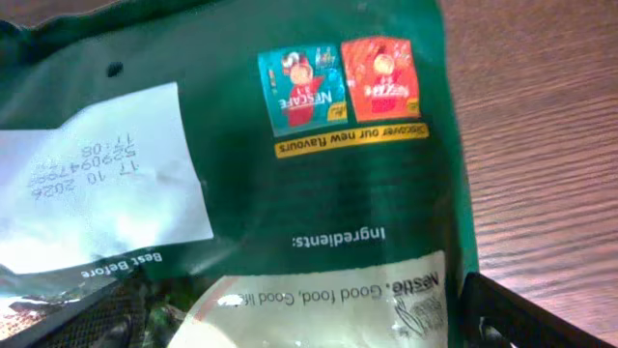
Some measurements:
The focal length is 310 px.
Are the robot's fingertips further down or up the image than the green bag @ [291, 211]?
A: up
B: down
B
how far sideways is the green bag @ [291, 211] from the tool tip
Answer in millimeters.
Left 4 mm.
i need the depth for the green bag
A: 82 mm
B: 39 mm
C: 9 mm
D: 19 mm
A
